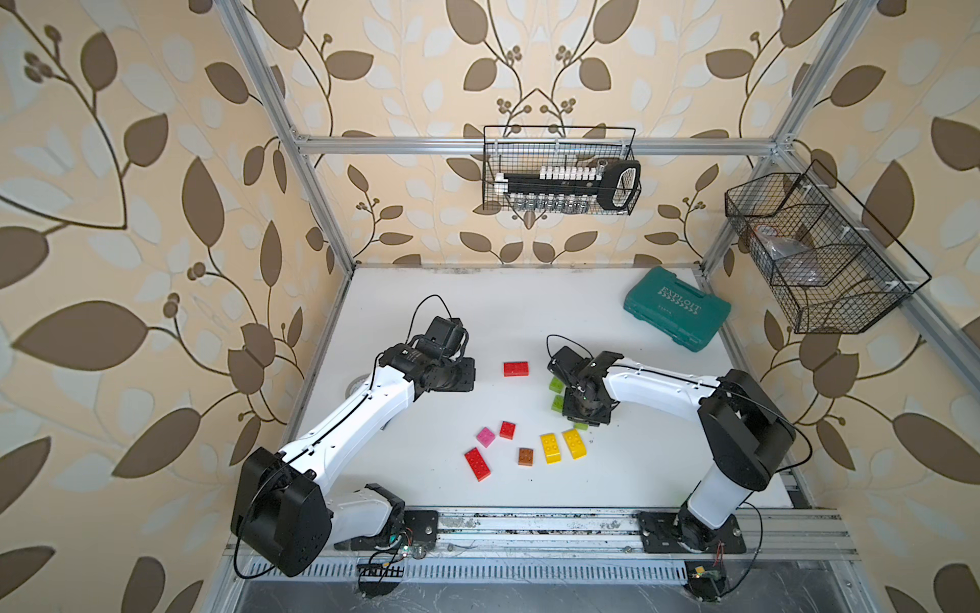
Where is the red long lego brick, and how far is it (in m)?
(512, 369), 0.973 m
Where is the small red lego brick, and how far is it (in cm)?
(508, 430), 87.4 cm
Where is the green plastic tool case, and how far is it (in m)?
(680, 311), 1.050 m
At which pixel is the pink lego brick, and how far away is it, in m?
(486, 436), 0.867 m
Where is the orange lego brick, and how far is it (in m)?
(525, 456), 0.837 m
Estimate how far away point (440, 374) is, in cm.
60.9
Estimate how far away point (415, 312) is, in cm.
64.8
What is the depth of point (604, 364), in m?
0.660
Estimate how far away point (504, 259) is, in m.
1.253
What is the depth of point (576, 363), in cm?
73.7
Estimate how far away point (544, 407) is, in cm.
92.0
